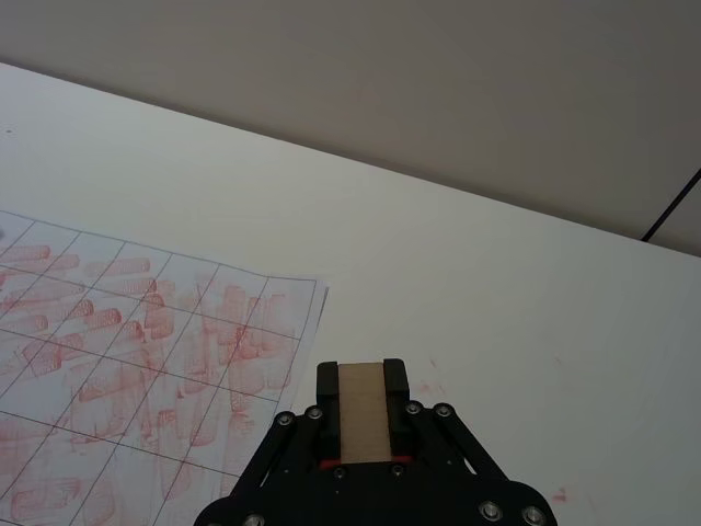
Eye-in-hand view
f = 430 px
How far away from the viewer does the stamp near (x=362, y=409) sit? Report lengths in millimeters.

Roughly 150 mm.

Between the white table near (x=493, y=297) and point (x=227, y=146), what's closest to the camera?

The white table near (x=493, y=297) is nearer the lens.

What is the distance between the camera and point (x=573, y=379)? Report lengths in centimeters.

Around 24.8 cm.

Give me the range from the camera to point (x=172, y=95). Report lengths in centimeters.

I'd estimate 37.2 cm.

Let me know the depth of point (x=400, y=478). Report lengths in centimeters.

Roughly 10.6 cm.

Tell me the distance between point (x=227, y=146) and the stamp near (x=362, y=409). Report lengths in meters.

0.271 m or so.

